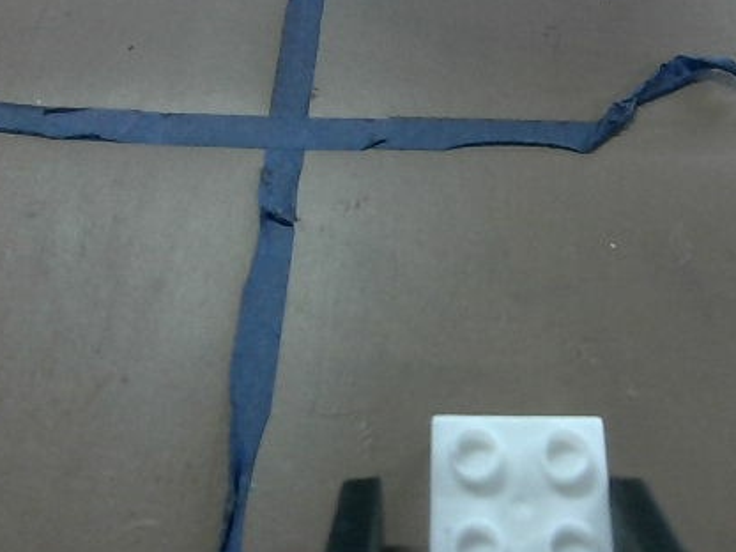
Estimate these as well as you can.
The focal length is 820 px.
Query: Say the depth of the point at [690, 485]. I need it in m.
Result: I'd say 0.161 m.
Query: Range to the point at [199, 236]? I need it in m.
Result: I'd estimate 0.196 m.
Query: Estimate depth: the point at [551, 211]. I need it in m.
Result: 0.192 m.
